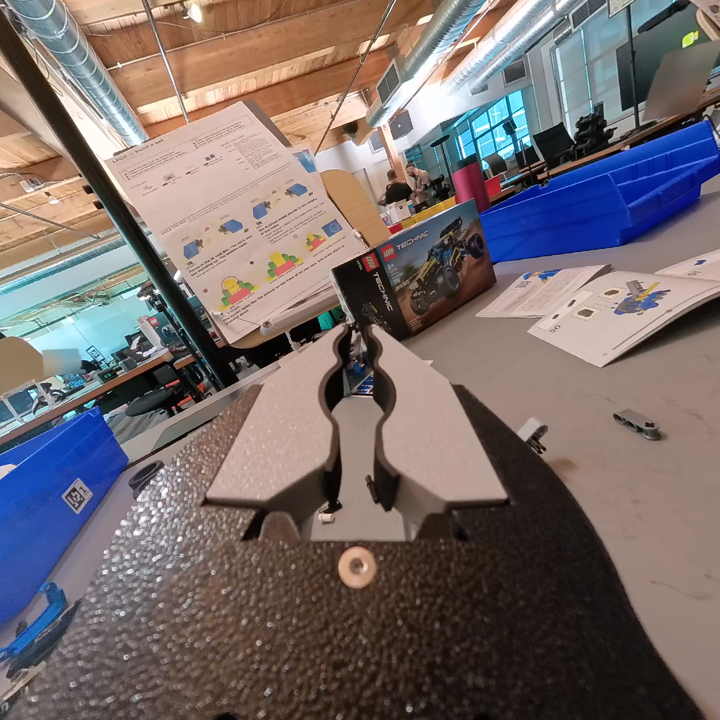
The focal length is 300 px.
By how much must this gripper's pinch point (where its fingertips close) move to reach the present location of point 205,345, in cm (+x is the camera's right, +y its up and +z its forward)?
(-42.8, 2.7, 68.2)

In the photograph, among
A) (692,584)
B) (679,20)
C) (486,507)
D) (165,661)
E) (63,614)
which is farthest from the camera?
(679,20)

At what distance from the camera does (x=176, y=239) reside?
50.0cm

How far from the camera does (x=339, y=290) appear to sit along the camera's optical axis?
1.360 feet

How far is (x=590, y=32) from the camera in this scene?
15.969ft

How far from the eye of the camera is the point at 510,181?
13.050 feet

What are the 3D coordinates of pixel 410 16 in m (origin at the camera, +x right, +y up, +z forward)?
(0.675, 4.559, 4.011)

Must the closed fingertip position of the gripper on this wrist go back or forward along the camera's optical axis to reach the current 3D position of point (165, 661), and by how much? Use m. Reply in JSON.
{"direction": "back", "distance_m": 0.112}

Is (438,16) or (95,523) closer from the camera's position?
(95,523)

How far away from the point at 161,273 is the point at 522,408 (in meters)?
0.872

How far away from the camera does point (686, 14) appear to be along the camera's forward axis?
3.143m

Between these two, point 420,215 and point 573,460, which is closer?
point 573,460

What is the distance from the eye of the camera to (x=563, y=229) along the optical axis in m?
0.481

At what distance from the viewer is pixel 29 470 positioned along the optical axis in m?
0.324

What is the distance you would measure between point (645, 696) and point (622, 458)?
16.2 cm

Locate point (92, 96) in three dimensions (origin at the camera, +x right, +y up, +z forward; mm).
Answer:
(-2171, 2137, 2454)

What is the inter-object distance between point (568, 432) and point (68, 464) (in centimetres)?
54.0

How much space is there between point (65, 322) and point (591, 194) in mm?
6913

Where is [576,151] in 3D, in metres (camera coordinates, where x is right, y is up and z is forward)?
(1.902, 1.826, 2.648)

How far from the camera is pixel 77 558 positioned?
0.307 m

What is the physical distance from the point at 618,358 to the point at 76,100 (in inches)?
164.63

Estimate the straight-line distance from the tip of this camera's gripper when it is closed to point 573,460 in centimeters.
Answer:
14.5

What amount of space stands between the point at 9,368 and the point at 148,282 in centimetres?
74.0

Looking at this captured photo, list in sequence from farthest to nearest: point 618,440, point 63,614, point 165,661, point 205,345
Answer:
point 205,345 > point 63,614 > point 618,440 > point 165,661

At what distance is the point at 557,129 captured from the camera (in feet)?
10.639

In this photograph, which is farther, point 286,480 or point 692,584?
point 692,584

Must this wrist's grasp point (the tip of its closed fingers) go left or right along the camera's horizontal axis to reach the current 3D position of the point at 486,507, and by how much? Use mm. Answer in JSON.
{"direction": "right", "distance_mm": 27}
